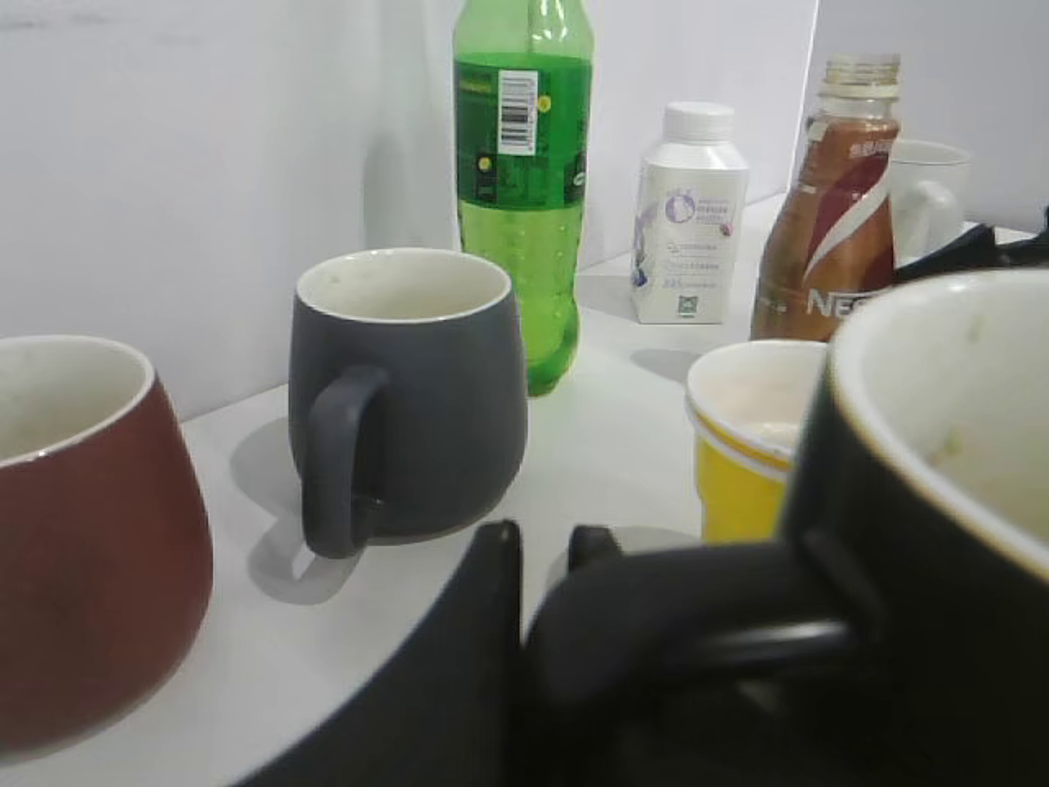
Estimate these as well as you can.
The dark mug at 405,392: how wide? I need it in centimeters. Just the number.
9
Calculate the distance from the cup at 104,523 to the white mug at 926,171. I need it in centimeters. Just the number.
48
